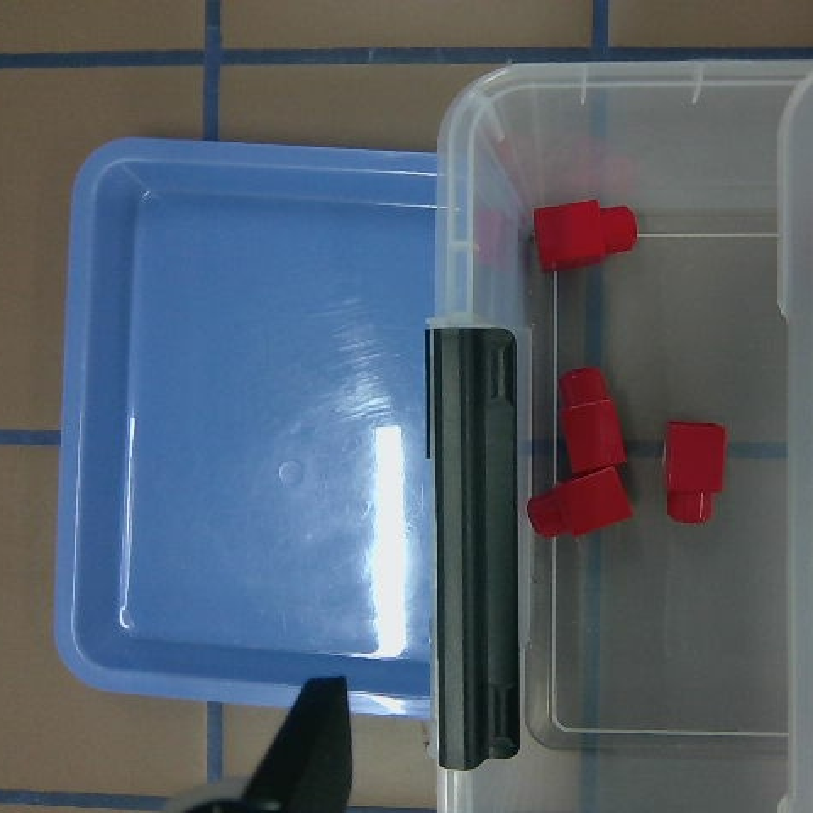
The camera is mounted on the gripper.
Estimate the left/right move needed to align the gripper with the lid at pixel (x=244, y=546). No need to be exact. Spell it out.
=> seven inches left
how far left-right is the red block at pixel (x=693, y=444) relative to the hand
No need to be exact. Spell it out.
=> three inches right
What forward advance puts the fingertips level with the lid at pixel (x=244, y=546)? No need to be exact. Spell it out.
=> thirteen inches
After going 7 inches forward, am I still short of the red block at pixel (x=693, y=444)? Yes or no?
=> yes
